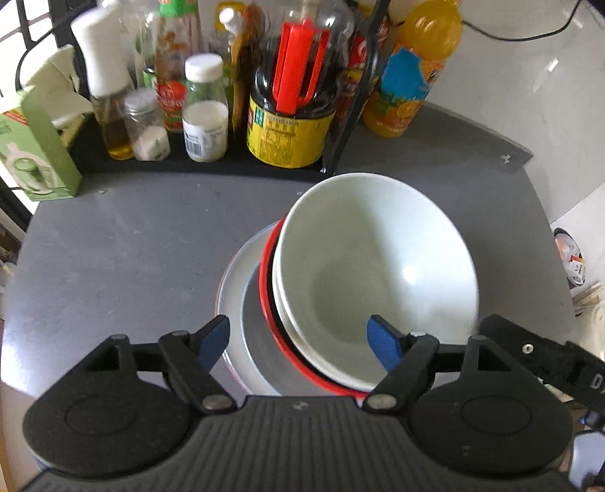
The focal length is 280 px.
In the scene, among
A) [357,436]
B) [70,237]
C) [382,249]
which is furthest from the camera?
[70,237]

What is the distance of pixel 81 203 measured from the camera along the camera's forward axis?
0.908ft

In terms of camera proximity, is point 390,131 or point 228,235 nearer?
point 228,235

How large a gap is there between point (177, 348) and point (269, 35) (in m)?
0.264

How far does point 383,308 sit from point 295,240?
0.100 metres

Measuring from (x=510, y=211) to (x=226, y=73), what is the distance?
540 millimetres

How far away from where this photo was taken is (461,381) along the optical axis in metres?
0.061

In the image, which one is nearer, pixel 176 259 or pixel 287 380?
pixel 287 380

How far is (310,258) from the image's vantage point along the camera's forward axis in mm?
205

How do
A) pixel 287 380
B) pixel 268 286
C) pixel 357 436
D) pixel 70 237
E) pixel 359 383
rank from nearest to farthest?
pixel 357 436 → pixel 359 383 → pixel 268 286 → pixel 287 380 → pixel 70 237

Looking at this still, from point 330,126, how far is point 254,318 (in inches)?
9.41

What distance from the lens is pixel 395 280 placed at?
0.226m

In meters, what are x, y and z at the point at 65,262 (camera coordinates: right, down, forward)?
(-0.268, 0.012, 0.244)

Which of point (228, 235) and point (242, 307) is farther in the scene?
point (228, 235)

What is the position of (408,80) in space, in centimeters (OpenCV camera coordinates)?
(15.5, -23.9, 31.8)

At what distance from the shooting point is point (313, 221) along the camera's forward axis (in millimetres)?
193

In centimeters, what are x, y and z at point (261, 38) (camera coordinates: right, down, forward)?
(-3.6, -21.2, 22.0)

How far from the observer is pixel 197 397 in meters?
0.060

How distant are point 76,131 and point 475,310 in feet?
1.744

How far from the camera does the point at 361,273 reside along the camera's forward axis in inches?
8.97

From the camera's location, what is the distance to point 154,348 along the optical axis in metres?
0.086

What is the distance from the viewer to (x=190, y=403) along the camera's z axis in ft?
0.197

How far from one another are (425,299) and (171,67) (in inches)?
13.28
